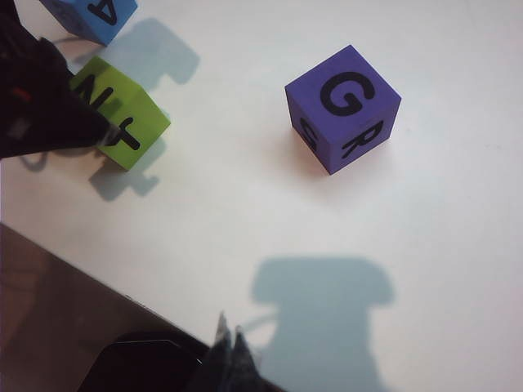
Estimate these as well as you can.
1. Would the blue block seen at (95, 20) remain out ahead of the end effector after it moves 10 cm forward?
yes
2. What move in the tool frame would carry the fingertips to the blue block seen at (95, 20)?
It's 13.9 cm left, 4.3 cm up and 27.6 cm forward.
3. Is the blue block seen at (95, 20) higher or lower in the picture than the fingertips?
The blue block seen at (95, 20) is higher in the picture.
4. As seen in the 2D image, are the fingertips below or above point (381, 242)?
In the 2D image, the fingertips are below point (381, 242).
